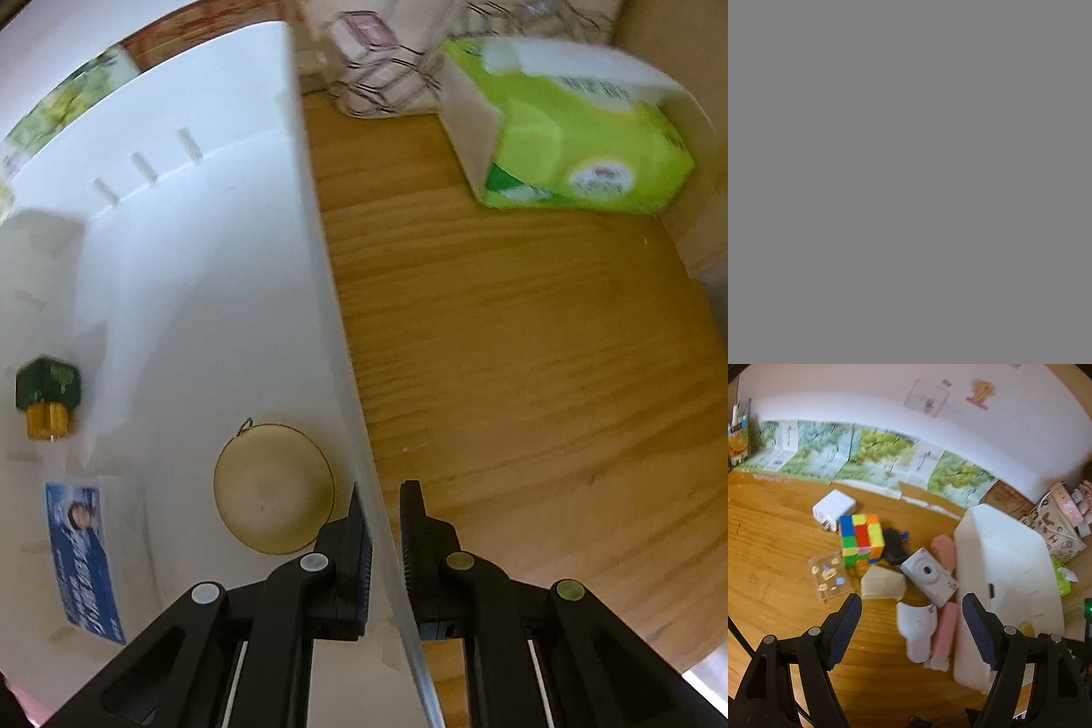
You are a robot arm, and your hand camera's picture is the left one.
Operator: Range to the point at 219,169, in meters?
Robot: 0.202 meters
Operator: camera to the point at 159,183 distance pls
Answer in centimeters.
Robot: 20.3 centimeters
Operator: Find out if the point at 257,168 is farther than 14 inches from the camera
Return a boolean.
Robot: false
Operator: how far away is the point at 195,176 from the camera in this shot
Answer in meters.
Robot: 0.201 meters
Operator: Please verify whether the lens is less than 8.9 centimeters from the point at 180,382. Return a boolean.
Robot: false
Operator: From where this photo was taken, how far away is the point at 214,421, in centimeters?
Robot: 15.4 centimeters
